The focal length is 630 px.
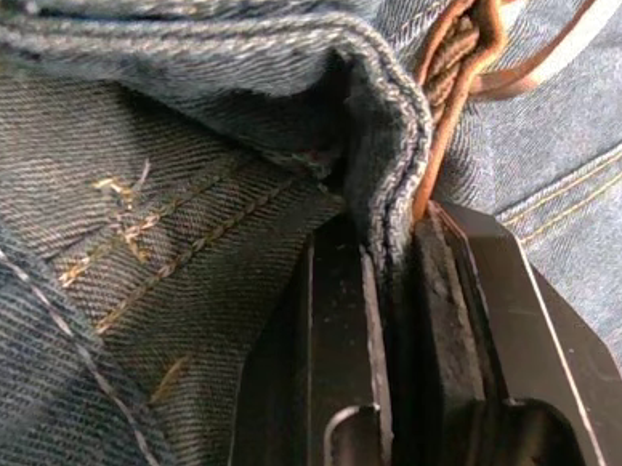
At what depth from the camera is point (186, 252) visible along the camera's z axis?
0.318 ft

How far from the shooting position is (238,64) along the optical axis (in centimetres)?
7.3

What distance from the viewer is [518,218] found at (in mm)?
123

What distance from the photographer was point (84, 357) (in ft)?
0.280

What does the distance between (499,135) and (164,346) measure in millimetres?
76

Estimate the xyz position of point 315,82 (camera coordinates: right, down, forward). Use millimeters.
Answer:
(1, -20, 83)

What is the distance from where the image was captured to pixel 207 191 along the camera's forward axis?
0.101 meters

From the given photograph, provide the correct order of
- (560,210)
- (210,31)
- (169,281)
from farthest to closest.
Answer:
1. (560,210)
2. (169,281)
3. (210,31)

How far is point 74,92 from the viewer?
92 millimetres

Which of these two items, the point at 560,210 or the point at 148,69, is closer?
the point at 148,69

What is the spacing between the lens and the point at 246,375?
67 mm

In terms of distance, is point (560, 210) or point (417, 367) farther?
point (560, 210)

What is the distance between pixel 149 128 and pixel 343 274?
0.140ft

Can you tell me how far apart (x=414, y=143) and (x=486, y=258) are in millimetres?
17

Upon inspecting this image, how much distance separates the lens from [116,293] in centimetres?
9.0

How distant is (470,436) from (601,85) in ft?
0.370

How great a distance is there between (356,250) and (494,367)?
0.024 metres

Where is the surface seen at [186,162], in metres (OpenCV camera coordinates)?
(-0.019, -0.011, 0.100)

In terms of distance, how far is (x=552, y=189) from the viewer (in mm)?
130

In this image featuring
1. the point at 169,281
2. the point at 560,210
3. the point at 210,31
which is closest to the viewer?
the point at 210,31

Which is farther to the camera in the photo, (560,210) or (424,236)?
(560,210)

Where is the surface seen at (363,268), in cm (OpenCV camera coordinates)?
(0.6, 0.4, 7.6)
